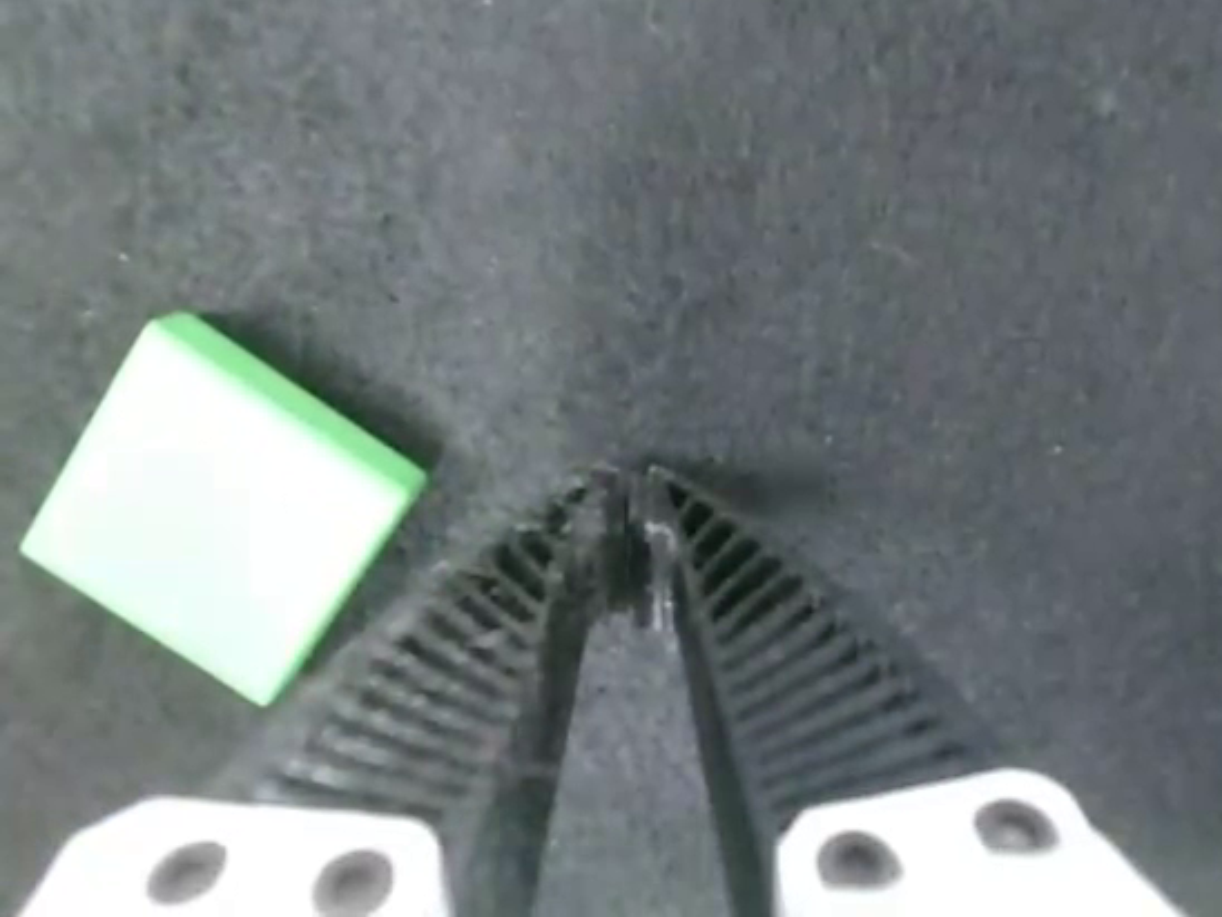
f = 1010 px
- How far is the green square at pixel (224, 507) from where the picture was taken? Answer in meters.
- Its depth is about 0.119 m.
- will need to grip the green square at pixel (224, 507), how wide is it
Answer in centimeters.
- About 3.6 cm across.
